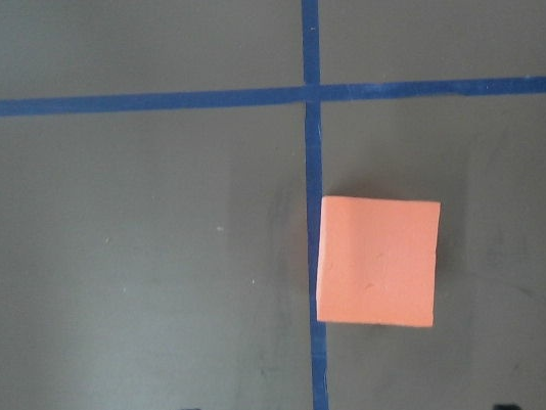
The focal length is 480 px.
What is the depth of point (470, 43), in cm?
28.1
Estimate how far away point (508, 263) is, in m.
0.294
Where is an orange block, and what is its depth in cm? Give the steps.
Pixel: (378, 242)
Edges: (373, 322), (381, 199)
Size in the image = sqrt((381 - 373)**2 + (322 - 199)**2) = 123 px
Physical size ~ 6.2 cm
Depth = focal length * physical size / size in the image = 480 * 6.2 / 123 = 24.2 cm
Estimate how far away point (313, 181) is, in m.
0.292
